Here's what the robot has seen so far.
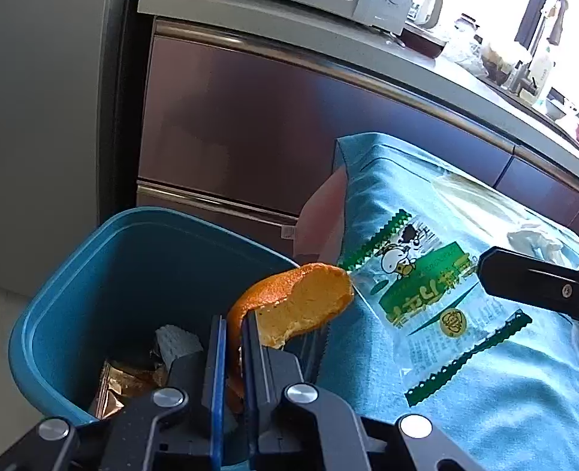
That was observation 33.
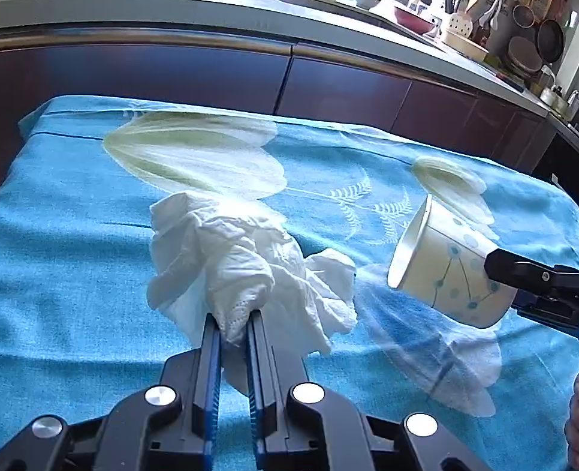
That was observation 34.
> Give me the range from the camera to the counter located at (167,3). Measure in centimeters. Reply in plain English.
Around 42.0 cm.
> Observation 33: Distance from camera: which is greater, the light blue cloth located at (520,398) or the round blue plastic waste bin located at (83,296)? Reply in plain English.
The round blue plastic waste bin is further away.
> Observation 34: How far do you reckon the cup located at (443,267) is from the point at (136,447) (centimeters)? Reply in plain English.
approx 18.7 cm
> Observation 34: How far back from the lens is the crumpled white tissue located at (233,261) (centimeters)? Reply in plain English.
Looks like 11.9 cm.
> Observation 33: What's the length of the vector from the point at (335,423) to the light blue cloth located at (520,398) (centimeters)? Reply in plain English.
Roughly 22.1 cm.
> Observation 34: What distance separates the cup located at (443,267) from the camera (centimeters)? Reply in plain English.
Approximately 20.2 cm.
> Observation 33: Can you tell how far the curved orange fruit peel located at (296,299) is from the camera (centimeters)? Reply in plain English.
Close to 14.1 cm.
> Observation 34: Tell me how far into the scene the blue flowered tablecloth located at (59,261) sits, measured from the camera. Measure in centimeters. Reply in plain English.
The depth is 18.2 cm.
